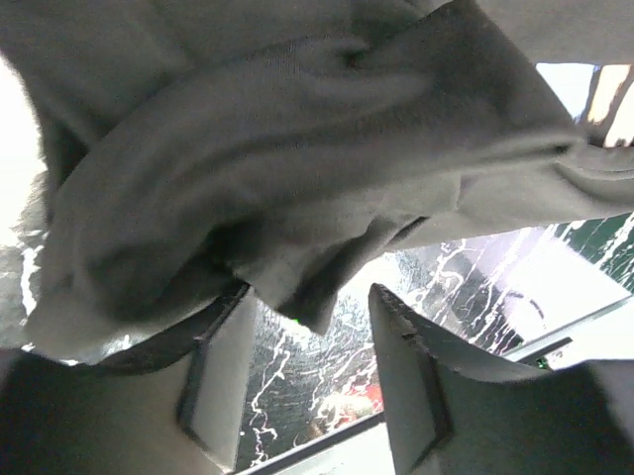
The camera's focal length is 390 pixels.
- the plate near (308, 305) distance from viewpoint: Not visible
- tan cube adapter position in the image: Not in the image
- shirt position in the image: (296, 168)
